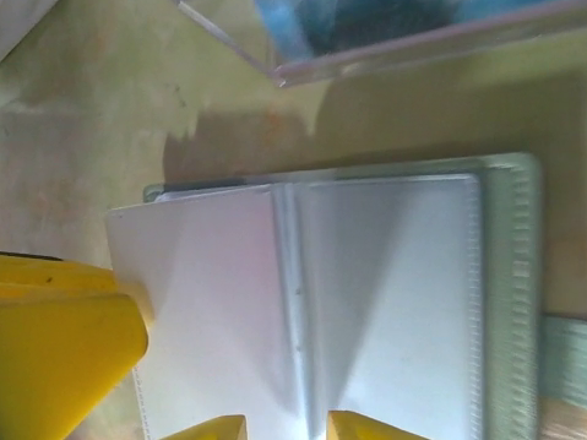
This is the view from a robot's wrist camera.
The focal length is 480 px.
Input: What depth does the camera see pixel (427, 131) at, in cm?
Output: 13.7 cm
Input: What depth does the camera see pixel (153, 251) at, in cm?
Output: 12.7 cm
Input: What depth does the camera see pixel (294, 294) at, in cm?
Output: 16.1 cm
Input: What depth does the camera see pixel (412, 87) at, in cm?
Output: 13.8 cm
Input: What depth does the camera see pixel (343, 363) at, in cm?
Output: 15.1 cm
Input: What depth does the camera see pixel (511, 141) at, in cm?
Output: 12.3 cm
